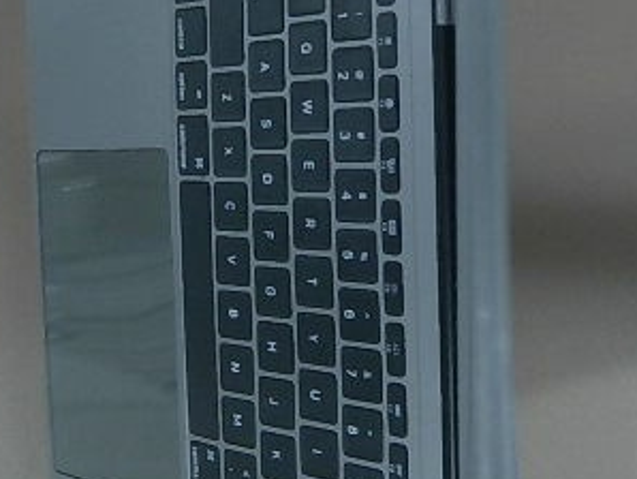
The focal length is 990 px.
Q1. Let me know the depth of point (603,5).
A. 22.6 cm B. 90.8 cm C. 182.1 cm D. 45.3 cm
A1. D

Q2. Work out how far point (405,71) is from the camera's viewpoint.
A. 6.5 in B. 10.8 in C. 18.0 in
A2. B

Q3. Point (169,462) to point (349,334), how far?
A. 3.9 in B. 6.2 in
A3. A

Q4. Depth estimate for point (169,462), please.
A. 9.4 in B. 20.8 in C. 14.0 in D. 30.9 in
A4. C

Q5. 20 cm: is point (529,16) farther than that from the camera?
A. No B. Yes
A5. B

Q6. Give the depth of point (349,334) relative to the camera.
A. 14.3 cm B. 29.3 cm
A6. B

